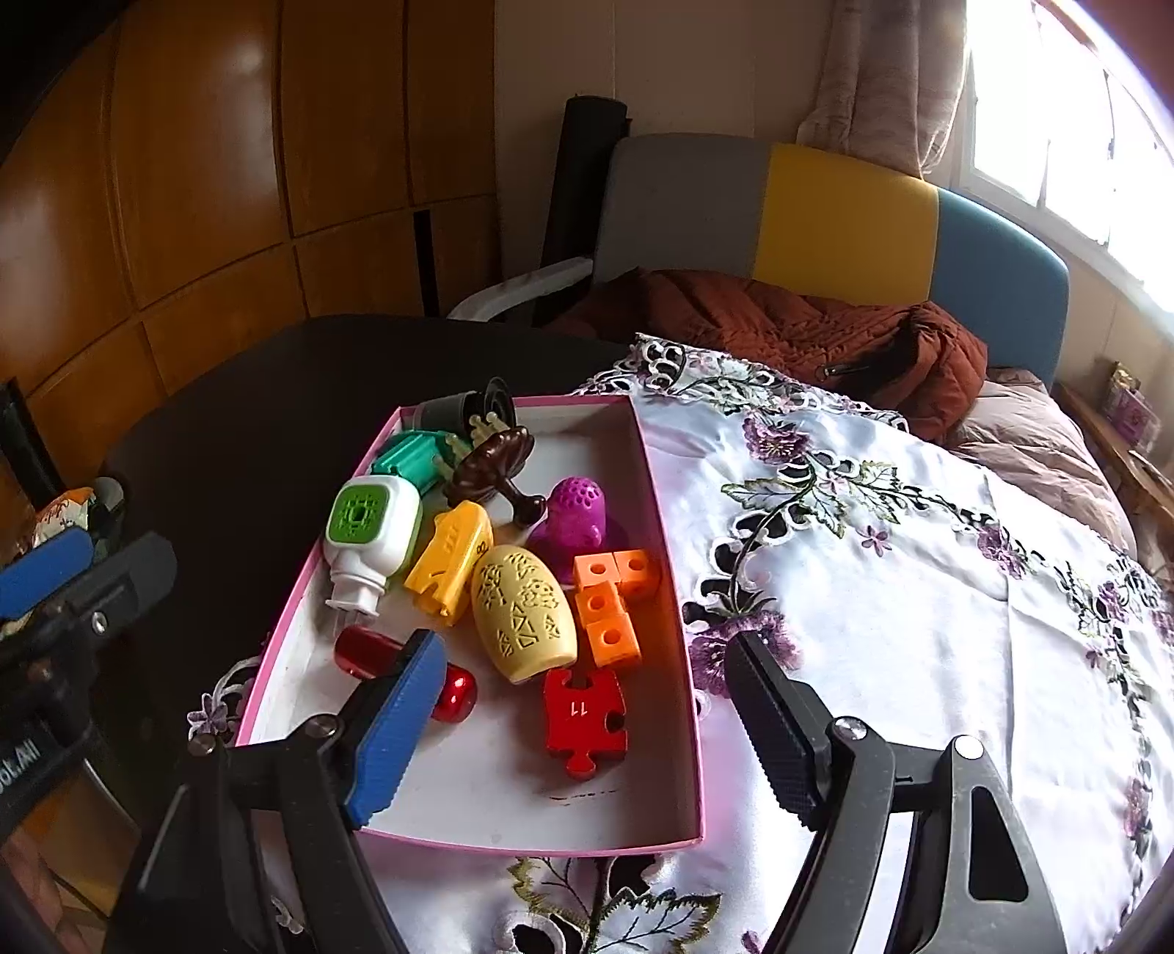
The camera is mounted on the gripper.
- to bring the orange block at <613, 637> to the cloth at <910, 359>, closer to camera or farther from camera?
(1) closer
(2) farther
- 2
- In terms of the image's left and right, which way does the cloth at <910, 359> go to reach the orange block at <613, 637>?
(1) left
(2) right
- 1
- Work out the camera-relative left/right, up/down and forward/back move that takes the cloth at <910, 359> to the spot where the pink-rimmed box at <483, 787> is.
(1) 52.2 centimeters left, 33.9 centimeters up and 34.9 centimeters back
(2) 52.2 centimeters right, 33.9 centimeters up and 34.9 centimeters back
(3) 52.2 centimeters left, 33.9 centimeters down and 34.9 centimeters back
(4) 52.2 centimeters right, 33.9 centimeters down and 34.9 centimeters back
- 3
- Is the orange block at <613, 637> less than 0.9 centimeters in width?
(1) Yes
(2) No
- 2
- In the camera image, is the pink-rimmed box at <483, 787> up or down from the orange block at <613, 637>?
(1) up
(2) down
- 2
